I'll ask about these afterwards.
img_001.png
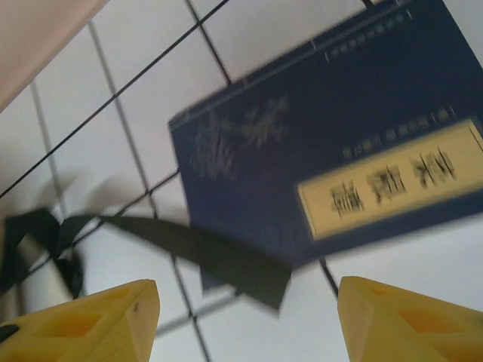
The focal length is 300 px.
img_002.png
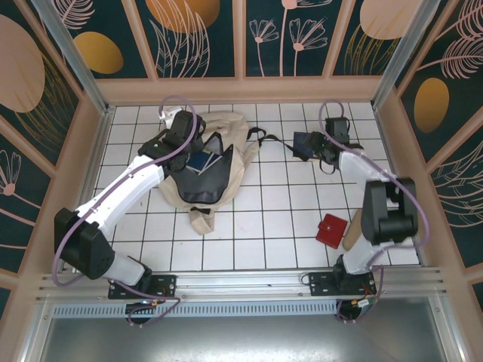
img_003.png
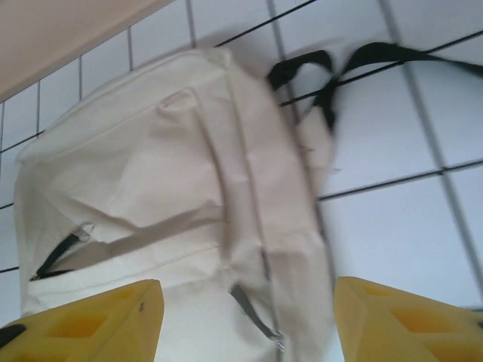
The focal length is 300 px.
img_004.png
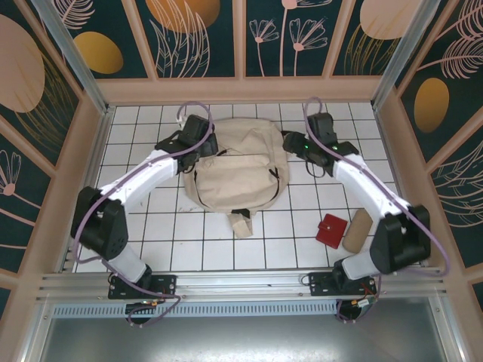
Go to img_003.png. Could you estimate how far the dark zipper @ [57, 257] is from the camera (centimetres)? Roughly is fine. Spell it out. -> Twenty-nine centimetres
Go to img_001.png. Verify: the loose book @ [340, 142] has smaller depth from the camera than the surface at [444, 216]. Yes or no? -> No
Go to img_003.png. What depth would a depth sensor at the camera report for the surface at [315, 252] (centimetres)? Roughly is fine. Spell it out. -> Twenty-four centimetres
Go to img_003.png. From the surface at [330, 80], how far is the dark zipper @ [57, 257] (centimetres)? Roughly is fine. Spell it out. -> Thirty-one centimetres
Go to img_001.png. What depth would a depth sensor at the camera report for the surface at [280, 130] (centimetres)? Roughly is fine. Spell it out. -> Nineteen centimetres
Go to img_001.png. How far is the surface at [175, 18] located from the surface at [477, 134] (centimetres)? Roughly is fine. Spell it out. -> Twenty-three centimetres
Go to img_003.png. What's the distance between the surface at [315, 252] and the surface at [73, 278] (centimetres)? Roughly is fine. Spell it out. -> Twenty-one centimetres
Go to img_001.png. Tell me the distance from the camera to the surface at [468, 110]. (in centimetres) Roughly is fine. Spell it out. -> Fourteen centimetres
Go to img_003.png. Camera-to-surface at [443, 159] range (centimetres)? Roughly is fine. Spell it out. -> Twenty-three centimetres
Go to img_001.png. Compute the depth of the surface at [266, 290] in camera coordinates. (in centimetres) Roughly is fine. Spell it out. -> Eighteen centimetres
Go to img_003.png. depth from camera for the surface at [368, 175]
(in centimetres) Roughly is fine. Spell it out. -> Twenty-five centimetres
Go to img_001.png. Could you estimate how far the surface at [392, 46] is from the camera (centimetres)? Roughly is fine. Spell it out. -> Sixteen centimetres
